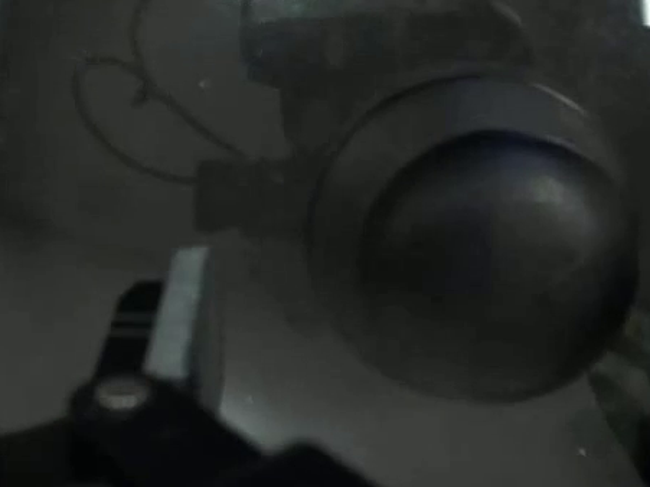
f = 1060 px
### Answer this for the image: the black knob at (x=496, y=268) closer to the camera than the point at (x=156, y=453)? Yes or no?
No.

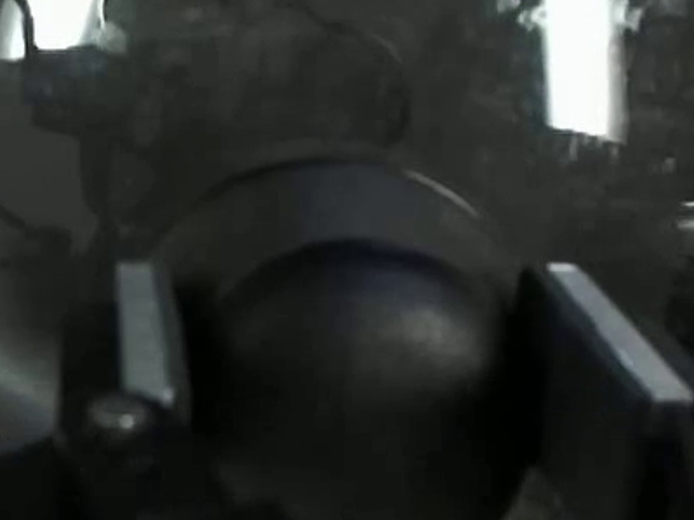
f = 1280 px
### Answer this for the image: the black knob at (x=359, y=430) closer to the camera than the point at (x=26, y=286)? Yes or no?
Yes.

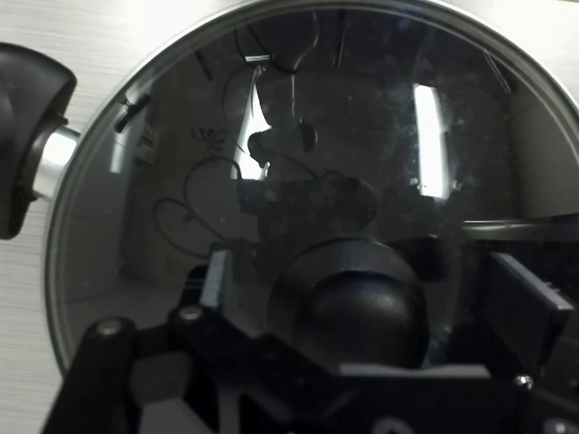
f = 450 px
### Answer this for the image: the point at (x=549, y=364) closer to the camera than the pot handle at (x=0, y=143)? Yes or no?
Yes.

